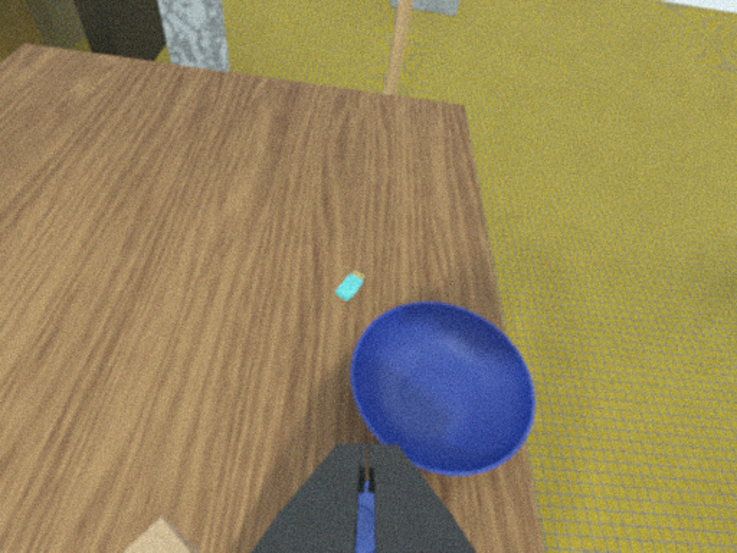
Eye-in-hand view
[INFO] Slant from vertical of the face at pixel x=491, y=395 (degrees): 54
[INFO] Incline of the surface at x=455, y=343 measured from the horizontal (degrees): 41
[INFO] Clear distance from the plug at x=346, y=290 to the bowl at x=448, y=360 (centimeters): 6.7
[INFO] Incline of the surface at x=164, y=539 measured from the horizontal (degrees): 0
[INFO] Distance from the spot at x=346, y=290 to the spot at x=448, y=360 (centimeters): 13.8
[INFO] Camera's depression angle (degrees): 50
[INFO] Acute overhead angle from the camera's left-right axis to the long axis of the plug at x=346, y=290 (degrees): 59
